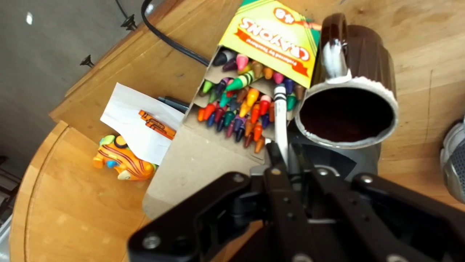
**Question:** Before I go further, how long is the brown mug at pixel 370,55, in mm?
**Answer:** 102 mm or so.

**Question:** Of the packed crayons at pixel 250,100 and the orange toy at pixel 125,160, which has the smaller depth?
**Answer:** It looks like the packed crayons is nearer.

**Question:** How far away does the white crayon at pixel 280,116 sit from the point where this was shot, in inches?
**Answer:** It's about 7.4 in away.

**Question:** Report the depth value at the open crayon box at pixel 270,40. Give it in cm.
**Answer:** About 20.6 cm.

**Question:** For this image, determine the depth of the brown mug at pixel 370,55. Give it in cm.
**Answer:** Somewhere near 19.7 cm.

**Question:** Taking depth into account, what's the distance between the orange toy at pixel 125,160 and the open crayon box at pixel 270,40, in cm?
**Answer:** I'd say 42.2 cm.

